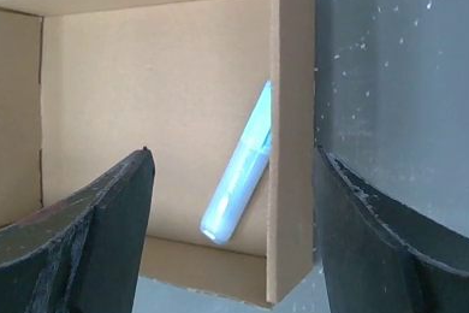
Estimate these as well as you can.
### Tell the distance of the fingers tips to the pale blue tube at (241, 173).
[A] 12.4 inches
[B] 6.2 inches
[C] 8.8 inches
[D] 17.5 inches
[B]

